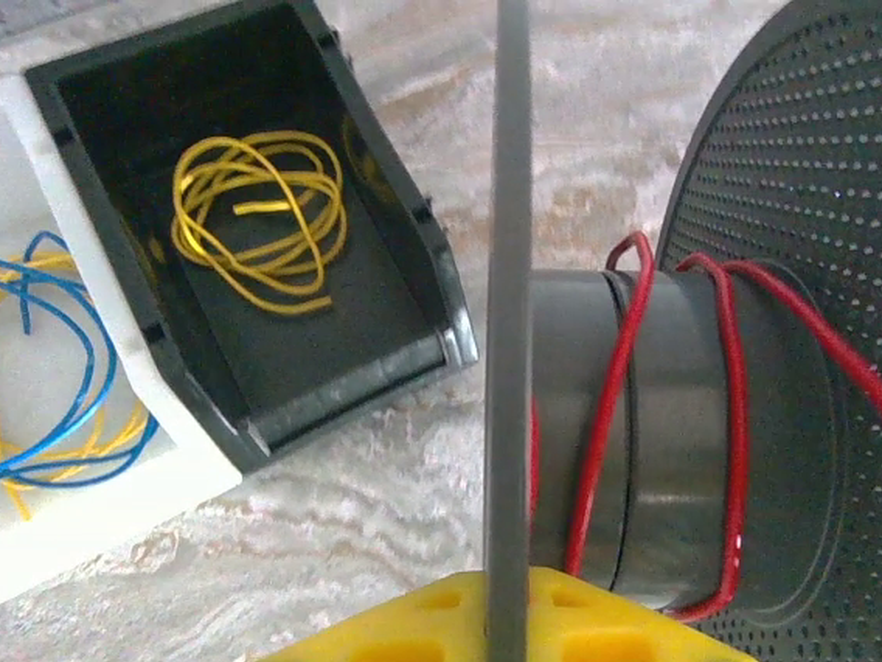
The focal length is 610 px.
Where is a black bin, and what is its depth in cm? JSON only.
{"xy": [243, 69], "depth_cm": 28.3}
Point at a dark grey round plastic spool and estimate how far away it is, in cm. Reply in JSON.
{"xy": [829, 162], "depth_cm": 11.3}
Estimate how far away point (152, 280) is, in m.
0.237
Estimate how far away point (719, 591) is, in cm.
12.2
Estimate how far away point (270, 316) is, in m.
0.307
